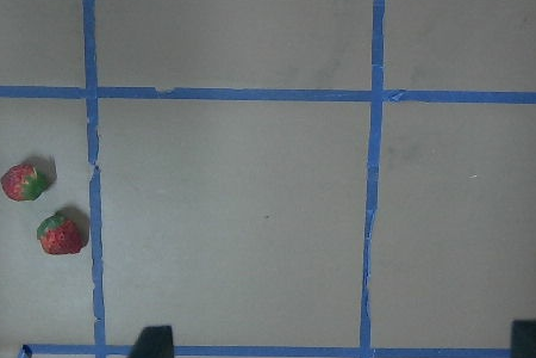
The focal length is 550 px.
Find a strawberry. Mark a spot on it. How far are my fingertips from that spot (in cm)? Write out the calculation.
Where the fingertips would meet: at (339, 336), depth ≈ 16.0 cm
Strawberry: at (24, 183), depth ≈ 45.6 cm
Ahead = object depth - fingertip depth = 45.6 - 16.0 = 29.6 cm
Right of the fingertips ≈ -23.7 cm
Down from the fingertips ≈ -2.0 cm
Straight-line distance = √(ahead² + right² + down²) = √(29.6² + (-23.7)² + (-2.0)²) = 38.0 cm
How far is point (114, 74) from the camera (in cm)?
47.0
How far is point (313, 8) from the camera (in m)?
0.464
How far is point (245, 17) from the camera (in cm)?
46.5
